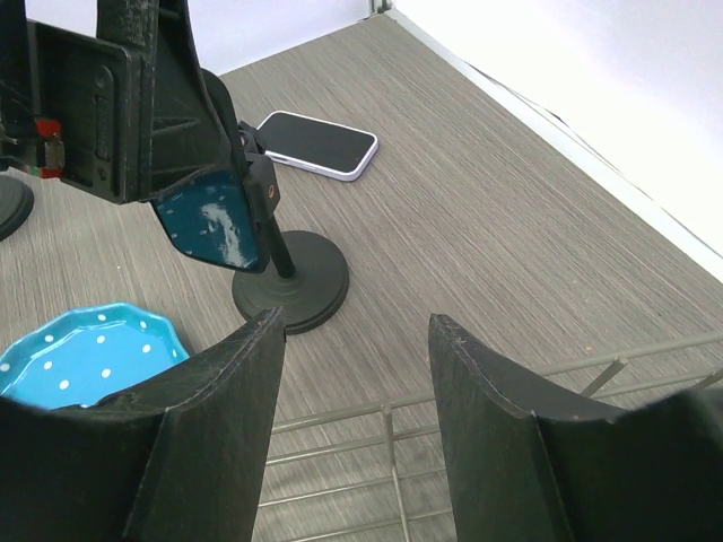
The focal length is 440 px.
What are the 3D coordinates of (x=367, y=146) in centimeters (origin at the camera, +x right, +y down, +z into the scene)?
(0.5, -14.4, 51.4)

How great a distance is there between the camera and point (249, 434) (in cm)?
10.5

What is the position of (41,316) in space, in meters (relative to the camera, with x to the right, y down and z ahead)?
(-0.321, 0.046, 0.436)

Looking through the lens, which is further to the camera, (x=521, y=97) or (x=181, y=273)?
(x=521, y=97)

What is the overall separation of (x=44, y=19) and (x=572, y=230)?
686mm

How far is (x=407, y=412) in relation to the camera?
1.164 feet

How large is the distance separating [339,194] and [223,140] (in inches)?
11.05

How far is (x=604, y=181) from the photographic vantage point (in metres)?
0.47

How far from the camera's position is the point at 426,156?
513 mm

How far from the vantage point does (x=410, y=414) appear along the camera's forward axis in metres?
0.35

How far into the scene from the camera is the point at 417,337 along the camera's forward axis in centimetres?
39.0

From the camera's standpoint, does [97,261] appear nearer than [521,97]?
Yes

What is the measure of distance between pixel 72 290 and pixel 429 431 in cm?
38.1

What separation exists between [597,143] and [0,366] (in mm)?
647

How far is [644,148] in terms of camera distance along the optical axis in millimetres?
465

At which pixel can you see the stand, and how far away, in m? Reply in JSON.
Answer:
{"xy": [292, 294], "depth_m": 0.408}

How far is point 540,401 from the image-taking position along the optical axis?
0.07 meters

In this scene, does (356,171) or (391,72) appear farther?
(391,72)

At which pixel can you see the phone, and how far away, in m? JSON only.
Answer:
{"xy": [316, 143], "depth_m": 0.524}
